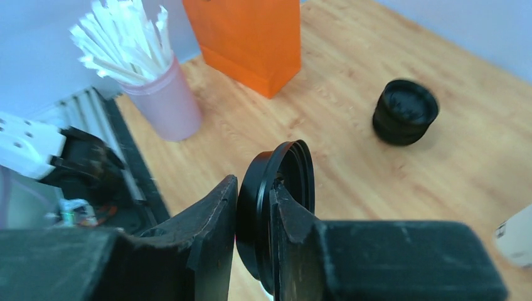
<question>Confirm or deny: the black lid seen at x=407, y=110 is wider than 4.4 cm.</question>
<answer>Yes</answer>
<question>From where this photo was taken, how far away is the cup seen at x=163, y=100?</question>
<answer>45.2 cm</answer>
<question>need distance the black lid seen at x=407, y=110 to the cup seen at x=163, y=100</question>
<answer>40.6 cm</answer>
